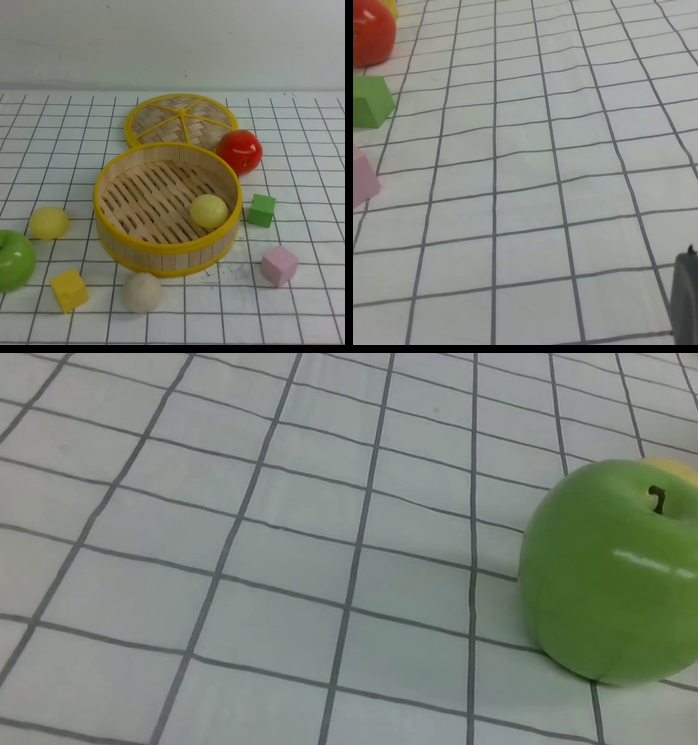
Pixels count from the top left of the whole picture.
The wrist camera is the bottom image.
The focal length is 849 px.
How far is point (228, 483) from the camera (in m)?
0.357
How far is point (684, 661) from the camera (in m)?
0.308
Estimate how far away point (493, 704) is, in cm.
30.5
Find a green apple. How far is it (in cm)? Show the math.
Location: (635, 569)
Opposite edges: (633, 460), (633, 684)
Apparent span = 684 - 460 = 224 px
Actual span ≈ 8.1 cm
Distance from the camera = focal length * actual span / apparent span = 849 * 8.1 / 224 = 30.7 cm
